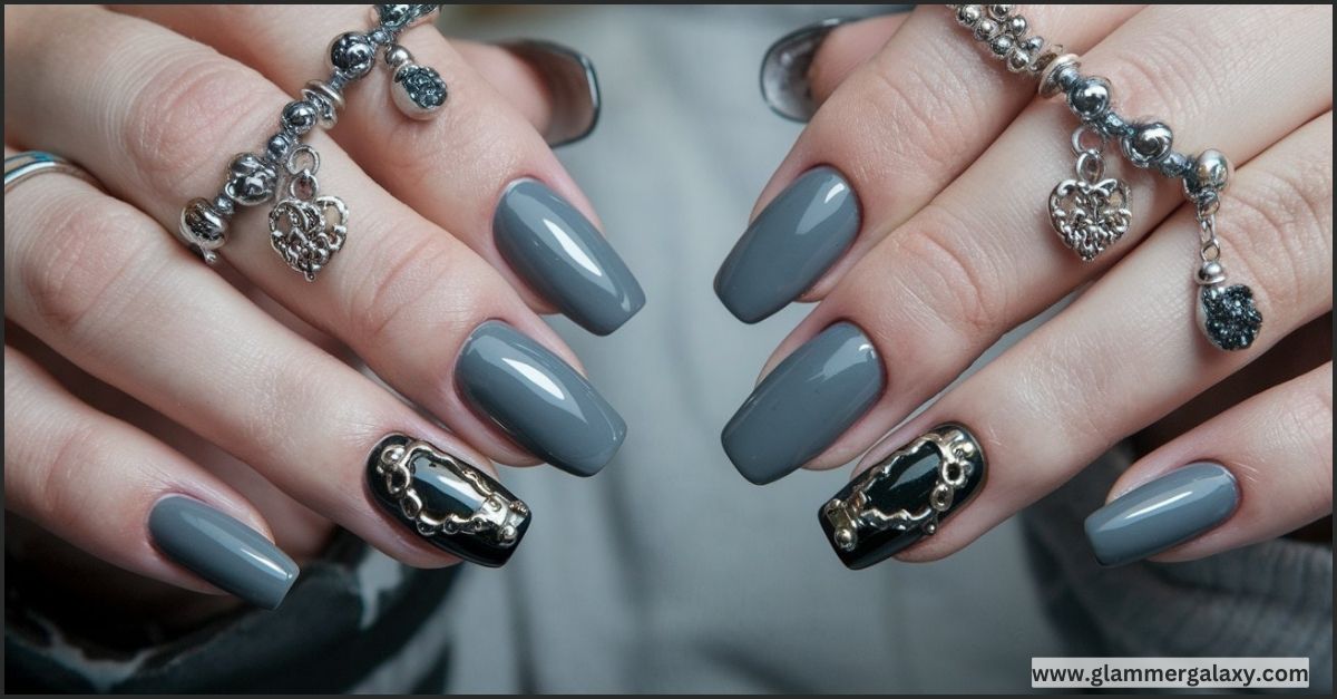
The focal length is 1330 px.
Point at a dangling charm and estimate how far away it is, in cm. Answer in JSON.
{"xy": [306, 219], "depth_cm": 15.7}
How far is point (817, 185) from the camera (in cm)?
16.3
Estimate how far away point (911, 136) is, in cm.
16.1
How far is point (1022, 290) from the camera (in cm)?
16.0
